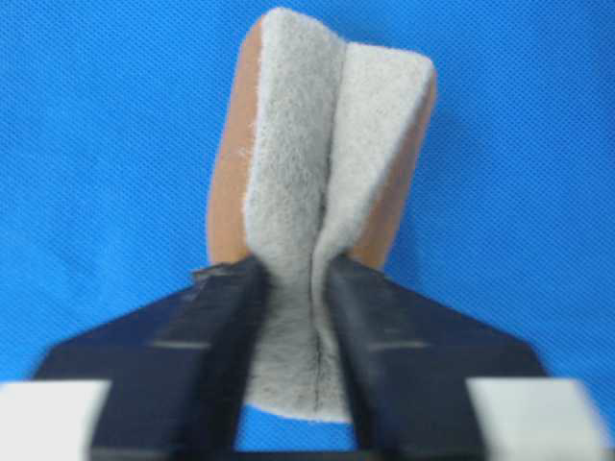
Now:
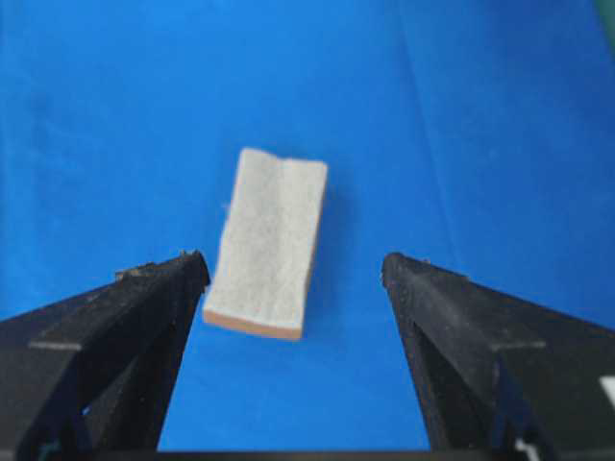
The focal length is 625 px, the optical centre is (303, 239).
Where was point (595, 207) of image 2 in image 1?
out of view
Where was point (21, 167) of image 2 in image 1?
out of view
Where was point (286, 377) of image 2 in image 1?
out of view
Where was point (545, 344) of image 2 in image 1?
on the gripper
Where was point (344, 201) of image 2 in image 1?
[459, 125]
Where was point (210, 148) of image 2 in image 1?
out of view
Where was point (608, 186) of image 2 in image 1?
out of view
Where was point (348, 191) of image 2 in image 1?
[468, 104]
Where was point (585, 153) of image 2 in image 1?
out of view
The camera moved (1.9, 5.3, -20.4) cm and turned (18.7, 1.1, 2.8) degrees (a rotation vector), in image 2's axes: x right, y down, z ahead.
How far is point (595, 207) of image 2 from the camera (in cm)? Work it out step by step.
Match in image 1: out of view, so can't triangulate
Depth: about 41.8 cm
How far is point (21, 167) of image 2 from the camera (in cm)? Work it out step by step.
Match in image 1: out of view, so can't triangulate
Depth: about 39.8 cm
